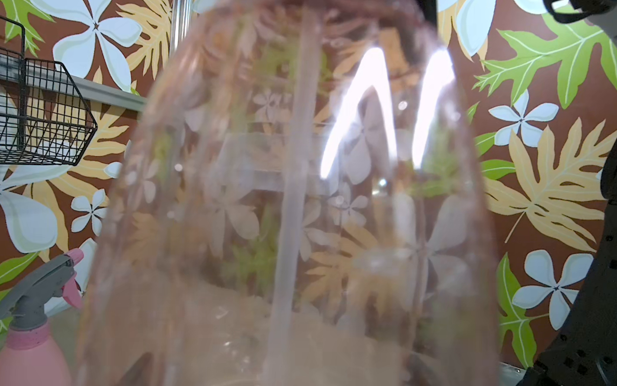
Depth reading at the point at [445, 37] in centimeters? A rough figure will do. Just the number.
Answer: 60
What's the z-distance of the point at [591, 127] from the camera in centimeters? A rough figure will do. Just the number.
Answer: 57
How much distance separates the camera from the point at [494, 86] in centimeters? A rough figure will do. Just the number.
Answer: 59
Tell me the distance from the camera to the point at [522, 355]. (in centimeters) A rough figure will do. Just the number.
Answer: 62
